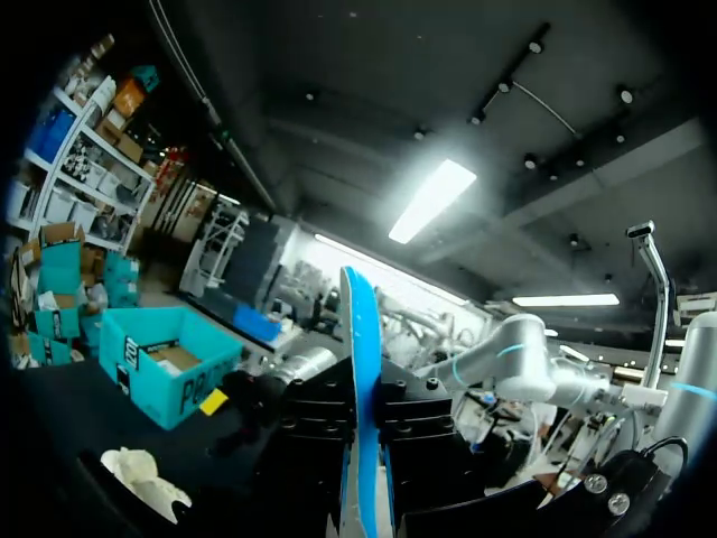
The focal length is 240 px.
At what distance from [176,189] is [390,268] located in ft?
15.407

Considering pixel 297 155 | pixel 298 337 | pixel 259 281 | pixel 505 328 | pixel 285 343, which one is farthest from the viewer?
pixel 297 155

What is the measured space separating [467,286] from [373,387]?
204.98 inches

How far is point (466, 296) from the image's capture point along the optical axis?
15.633 ft

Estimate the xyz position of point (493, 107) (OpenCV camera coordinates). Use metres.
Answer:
(1.071, -1.409, 1.383)

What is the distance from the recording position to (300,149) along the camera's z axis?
3183mm

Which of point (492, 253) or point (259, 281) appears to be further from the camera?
point (492, 253)

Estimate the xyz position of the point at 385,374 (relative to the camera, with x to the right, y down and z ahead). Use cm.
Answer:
(0.9, 4.1, 9.2)

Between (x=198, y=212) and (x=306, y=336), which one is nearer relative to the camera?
(x=306, y=336)

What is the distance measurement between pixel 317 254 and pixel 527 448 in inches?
192.29

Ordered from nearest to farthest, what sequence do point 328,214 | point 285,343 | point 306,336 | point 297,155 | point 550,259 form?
point 285,343
point 306,336
point 550,259
point 297,155
point 328,214

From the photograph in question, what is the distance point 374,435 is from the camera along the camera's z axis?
8.4 centimetres

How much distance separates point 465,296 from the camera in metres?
4.770

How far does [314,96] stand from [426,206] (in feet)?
5.929

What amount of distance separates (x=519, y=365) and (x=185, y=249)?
16.186 ft

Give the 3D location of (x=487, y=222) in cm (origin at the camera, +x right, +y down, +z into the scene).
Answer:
(164.0, -71.5, 281.2)

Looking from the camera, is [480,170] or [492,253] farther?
[492,253]

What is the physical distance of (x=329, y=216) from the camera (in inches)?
192.92

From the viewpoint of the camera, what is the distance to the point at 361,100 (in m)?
1.966

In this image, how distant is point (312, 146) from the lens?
3019 millimetres

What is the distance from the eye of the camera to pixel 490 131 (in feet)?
5.430

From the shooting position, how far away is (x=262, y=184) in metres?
3.874

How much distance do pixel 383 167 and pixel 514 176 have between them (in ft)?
5.440
